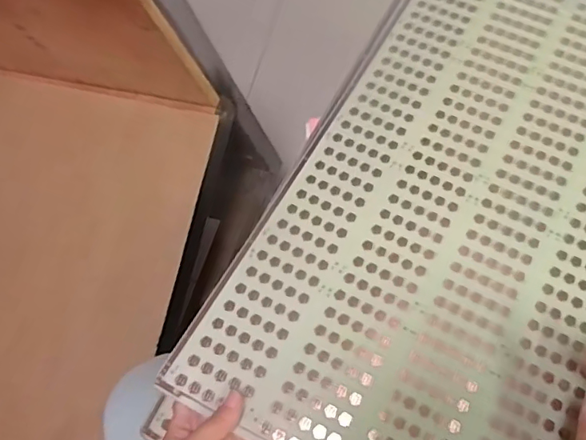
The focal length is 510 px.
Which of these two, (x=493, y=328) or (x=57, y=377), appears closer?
(x=493, y=328)

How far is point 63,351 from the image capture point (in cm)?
63.9

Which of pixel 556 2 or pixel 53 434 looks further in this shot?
pixel 53 434

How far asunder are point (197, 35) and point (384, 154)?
243mm

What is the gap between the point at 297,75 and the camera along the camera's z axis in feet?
3.801

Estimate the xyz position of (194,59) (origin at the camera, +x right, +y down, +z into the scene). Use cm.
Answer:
(-10.2, -17.3, 58.5)

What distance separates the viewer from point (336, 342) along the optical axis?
428 millimetres

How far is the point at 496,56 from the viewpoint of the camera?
1.690ft

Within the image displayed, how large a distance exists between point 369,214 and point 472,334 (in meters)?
0.144

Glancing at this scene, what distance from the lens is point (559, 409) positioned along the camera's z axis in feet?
1.234

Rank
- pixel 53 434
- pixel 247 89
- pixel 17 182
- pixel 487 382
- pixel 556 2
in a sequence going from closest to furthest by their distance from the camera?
1. pixel 487 382
2. pixel 556 2
3. pixel 53 434
4. pixel 17 182
5. pixel 247 89

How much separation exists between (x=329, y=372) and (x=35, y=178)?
1.623ft

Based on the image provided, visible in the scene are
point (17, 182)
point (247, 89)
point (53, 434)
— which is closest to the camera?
point (53, 434)

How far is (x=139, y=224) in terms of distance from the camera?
0.656 m

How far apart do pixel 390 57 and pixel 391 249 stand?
0.215 meters

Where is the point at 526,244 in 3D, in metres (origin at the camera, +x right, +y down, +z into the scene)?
(0.211, 0.022, 0.431)

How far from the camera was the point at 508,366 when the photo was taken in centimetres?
39.6

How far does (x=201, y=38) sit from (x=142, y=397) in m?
0.383

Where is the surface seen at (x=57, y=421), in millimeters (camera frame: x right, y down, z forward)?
(-267, 235, 629)

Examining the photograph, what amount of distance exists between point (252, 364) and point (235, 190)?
1.291 feet

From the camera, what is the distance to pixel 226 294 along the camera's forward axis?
45.9 centimetres

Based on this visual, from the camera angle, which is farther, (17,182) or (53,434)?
(17,182)

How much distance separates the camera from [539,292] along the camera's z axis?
0.416m
